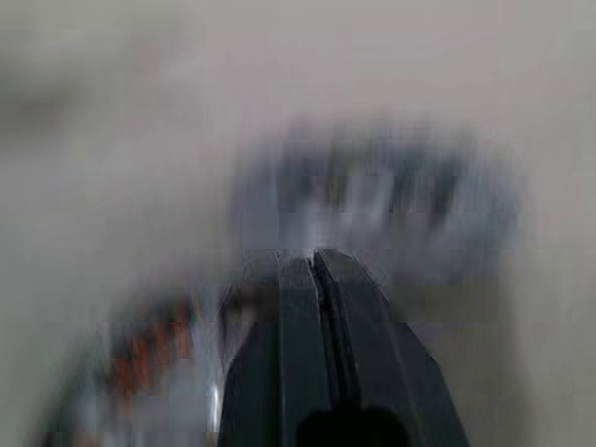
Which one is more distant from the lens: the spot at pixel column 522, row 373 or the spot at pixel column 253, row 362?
It would be the spot at pixel column 522, row 373.
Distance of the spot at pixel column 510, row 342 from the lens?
It's 4.9 inches away.
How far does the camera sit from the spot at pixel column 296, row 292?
The camera is 3.0 inches from the spot at pixel column 296, row 292.
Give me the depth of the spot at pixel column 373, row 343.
Maybe 2.6 inches.
